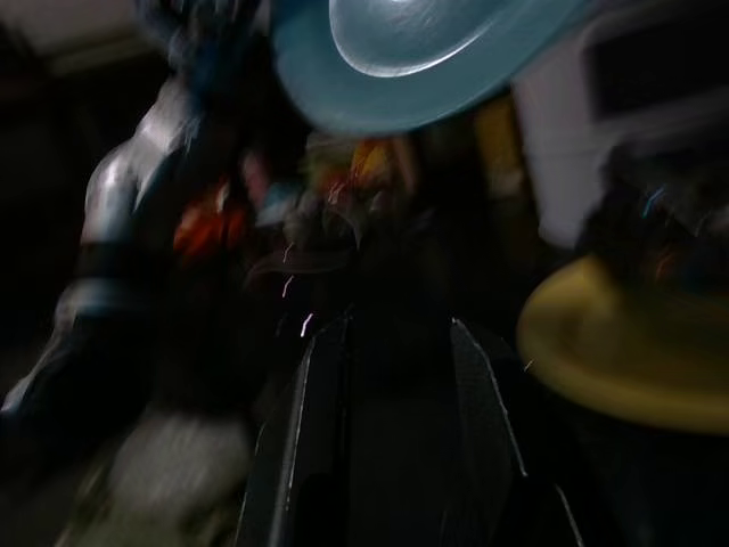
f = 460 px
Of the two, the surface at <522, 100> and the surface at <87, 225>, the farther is the surface at <522, 100>.
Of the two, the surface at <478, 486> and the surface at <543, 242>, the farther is the surface at <543, 242>.
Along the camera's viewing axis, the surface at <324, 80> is 24 centimeters out.
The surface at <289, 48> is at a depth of 27 centimeters.
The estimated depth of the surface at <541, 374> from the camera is 27 centimeters.
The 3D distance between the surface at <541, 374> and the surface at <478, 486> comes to 22 centimeters.
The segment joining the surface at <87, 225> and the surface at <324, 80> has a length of 20 centimeters.
